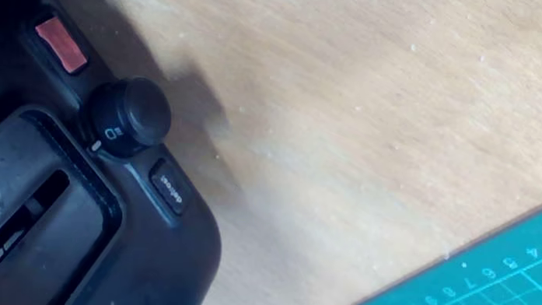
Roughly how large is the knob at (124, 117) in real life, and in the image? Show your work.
Actual size ≈ 3.6 cm
Edge pixels: (95, 130), (166, 100)
Size in pixels = √((166 − 95)² + (130 − 100)²) = 77 px
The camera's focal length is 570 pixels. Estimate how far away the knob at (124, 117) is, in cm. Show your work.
Distance = focal length × actual size ÷ size in pixels = 570 × 3.6 ÷ 77 = 26.6 cm
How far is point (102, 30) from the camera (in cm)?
33.4
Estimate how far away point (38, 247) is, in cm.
22.8
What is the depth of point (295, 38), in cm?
29.4
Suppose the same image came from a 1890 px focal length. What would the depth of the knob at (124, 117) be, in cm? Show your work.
Distance = focal length × actual size ÷ size in pixels = 1890 × 3.6 ÷ 77 = 88.4 cm
